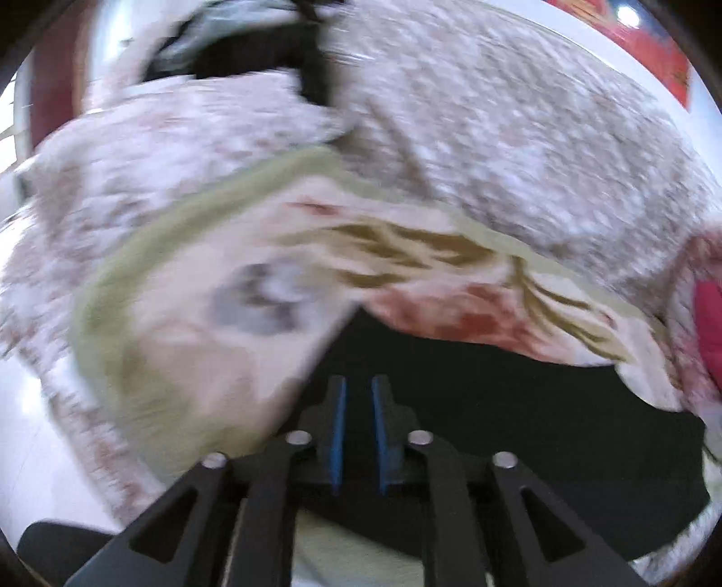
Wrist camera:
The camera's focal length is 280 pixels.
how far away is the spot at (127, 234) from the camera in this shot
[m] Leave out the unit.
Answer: 0.168
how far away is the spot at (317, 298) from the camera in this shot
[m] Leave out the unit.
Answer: 0.203
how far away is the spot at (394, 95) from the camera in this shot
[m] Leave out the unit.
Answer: 0.366
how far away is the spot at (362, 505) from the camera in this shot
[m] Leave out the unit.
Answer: 0.125
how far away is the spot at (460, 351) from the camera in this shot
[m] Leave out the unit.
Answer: 0.217
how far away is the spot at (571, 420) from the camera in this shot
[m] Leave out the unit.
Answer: 0.176
